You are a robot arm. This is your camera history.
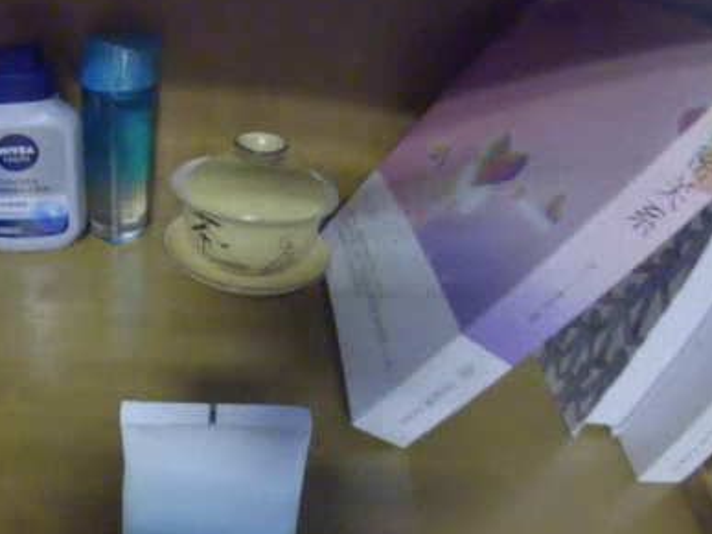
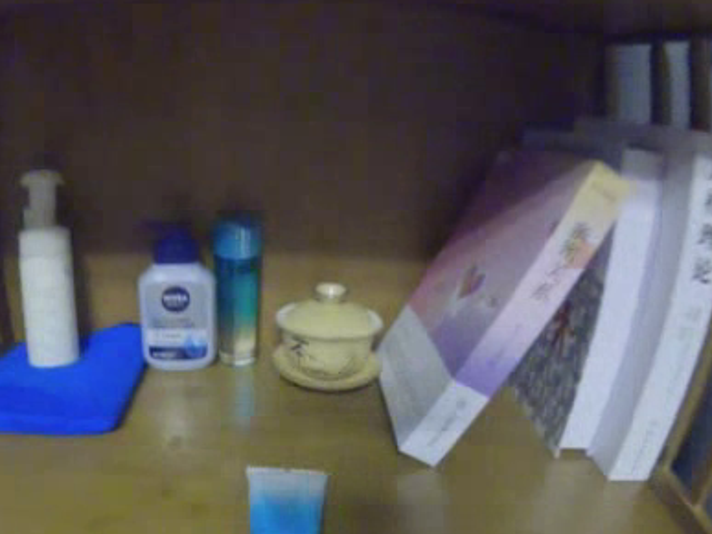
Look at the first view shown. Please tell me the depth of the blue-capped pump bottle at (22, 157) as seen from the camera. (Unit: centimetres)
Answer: 26.1 centimetres.
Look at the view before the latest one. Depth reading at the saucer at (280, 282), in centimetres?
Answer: 29.6 centimetres.
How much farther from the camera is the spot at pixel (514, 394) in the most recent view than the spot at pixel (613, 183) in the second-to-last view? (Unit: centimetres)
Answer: 30.4 centimetres.
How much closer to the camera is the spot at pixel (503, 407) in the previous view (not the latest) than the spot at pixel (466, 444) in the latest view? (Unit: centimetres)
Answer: 12.4 centimetres.
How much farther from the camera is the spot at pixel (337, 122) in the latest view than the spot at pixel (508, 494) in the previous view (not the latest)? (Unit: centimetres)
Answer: 24.8 centimetres.
